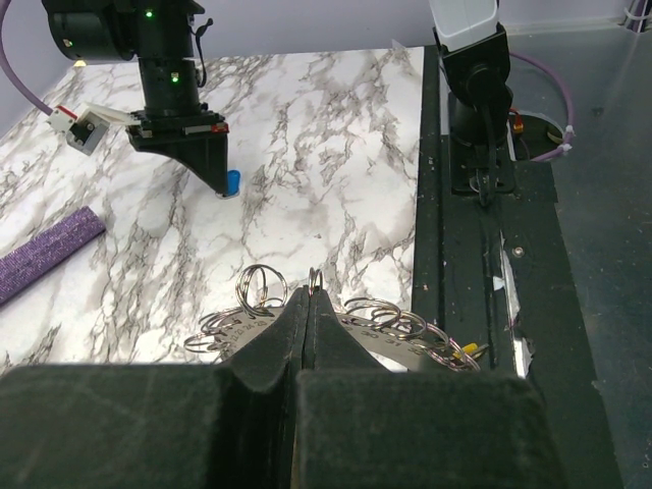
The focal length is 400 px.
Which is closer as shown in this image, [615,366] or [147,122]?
[615,366]

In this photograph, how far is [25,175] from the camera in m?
0.61

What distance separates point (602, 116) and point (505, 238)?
0.25 meters

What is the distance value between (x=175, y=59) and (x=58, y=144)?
39.1cm

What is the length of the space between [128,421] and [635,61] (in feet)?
2.47

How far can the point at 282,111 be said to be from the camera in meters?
0.61

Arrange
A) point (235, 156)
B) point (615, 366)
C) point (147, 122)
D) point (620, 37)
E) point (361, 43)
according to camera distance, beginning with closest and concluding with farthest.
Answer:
1. point (615, 366)
2. point (147, 122)
3. point (235, 156)
4. point (620, 37)
5. point (361, 43)

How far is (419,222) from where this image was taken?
453 mm

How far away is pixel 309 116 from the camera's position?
595 millimetres

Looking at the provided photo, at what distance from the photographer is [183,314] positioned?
0.42 m

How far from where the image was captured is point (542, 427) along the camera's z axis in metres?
0.03

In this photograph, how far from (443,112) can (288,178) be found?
24.0cm

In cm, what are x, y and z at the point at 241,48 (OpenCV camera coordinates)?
(-16.7, -38.7, 76.4)

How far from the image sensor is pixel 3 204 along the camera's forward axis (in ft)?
1.89

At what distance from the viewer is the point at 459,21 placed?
1.223 feet

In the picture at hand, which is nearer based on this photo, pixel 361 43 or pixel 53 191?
pixel 53 191

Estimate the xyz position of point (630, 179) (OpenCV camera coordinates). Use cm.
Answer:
(33.8, -7.8, 44.2)

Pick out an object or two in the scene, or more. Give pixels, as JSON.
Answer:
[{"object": "keyring", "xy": [257, 283]}, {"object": "yellow-capped key", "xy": [469, 347]}]
